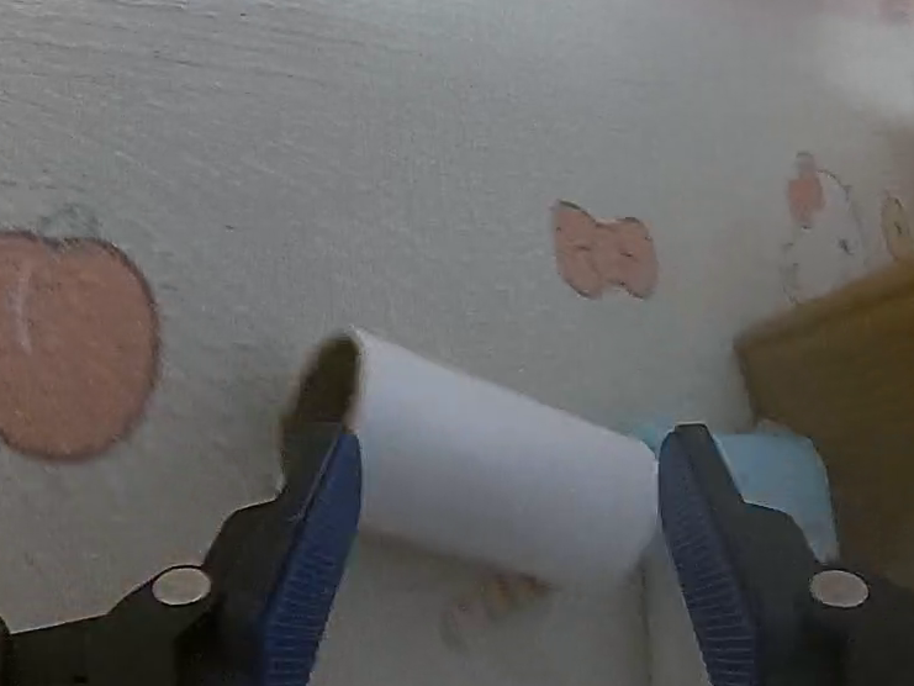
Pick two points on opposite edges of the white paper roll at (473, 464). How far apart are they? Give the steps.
Real span: about 4.2 cm
Endpoints: (440, 550), (504, 388)
Apparent span = sqrt((504 - 440)^2 + (550 - 388)^2) = 174 px
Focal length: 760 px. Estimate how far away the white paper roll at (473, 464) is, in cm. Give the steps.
Distance = focal length * real span / apparent span = 760 * 4.2 / 174 = 18.3 cm
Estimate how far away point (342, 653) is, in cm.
16.8
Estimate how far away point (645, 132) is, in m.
0.33
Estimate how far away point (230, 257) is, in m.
0.19
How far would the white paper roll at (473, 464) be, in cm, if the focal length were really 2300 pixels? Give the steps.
Distance = focal length * real span / apparent span = 2300 * 4.2 / 174 = 55.5 cm
